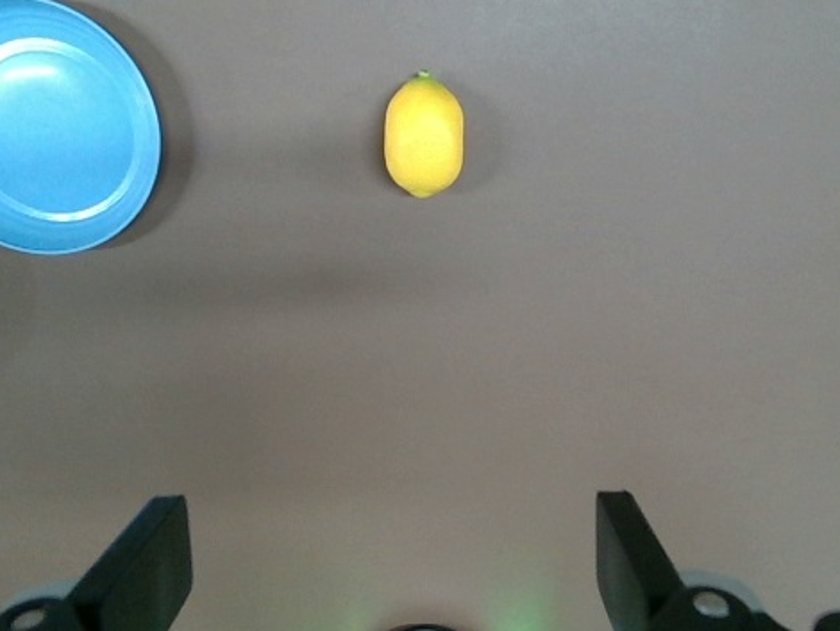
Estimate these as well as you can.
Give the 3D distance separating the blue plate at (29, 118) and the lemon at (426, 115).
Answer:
Approximately 32 cm
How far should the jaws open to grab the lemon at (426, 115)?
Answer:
Approximately 6 cm
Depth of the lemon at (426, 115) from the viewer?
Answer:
Approximately 51 cm
